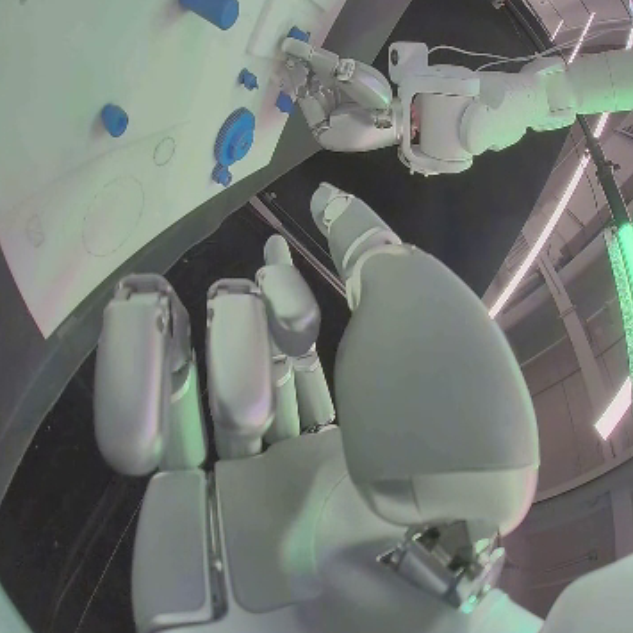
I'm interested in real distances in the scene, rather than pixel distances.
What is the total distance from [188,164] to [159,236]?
0.076m

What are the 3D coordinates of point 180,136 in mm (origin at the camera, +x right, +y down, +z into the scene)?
(-127, -127, 175)

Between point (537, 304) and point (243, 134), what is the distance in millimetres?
3027

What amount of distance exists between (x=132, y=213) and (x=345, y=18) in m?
0.369

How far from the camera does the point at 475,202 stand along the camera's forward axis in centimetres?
99.2

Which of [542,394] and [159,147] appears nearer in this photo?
[159,147]

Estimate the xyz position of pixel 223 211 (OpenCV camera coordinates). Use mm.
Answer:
(-157, -137, 371)

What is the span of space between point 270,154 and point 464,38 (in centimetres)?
100.8

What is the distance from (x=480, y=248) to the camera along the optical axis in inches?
42.07

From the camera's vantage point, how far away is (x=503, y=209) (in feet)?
3.200

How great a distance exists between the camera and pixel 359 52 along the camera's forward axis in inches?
15.93

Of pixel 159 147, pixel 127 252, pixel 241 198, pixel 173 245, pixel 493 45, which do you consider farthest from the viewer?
pixel 493 45

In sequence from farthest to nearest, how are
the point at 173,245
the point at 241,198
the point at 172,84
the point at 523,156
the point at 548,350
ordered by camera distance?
the point at 548,350 > the point at 523,156 > the point at 241,198 > the point at 173,245 > the point at 172,84

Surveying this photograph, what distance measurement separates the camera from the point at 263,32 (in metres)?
0.160

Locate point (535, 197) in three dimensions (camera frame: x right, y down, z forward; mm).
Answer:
(1202, -505, 904)

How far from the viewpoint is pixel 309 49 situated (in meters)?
0.180

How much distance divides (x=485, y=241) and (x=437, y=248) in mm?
287

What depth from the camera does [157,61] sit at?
96mm

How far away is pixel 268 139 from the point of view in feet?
1.144

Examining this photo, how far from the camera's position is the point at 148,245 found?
23.1cm

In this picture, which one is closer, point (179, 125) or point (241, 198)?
point (179, 125)

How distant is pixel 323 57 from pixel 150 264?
0.270m

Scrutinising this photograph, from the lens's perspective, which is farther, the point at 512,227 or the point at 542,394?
the point at 542,394
